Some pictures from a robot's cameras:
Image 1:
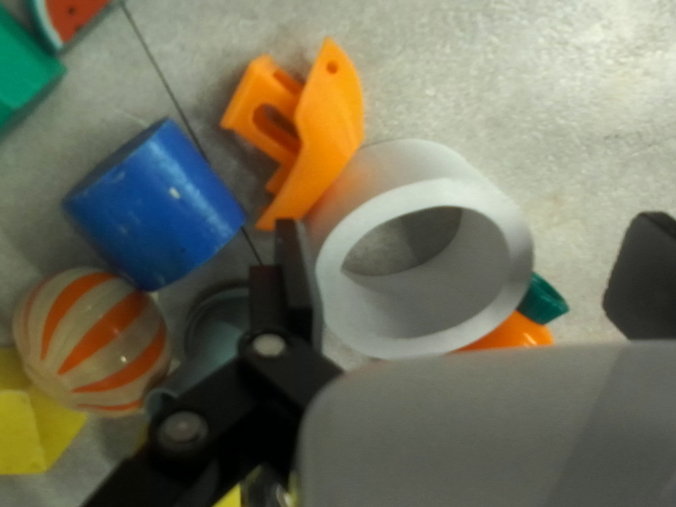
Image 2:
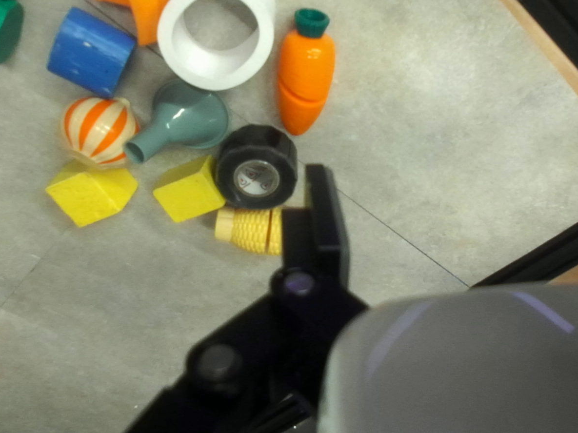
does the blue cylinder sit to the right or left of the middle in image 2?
left
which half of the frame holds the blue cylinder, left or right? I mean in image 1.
left
